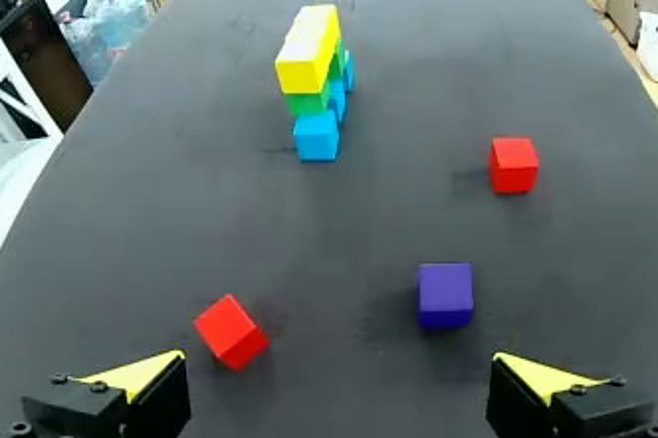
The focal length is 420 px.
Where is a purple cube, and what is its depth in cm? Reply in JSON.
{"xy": [446, 298], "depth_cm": 22.9}
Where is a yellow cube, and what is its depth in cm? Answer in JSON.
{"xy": [306, 54], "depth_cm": 29.1}
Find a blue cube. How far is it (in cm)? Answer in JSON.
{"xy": [314, 129], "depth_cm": 32.6}
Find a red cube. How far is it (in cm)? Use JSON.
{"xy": [226, 326], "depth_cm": 23.7}
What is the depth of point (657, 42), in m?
1.390
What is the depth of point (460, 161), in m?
0.328
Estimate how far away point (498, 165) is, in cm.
28.4
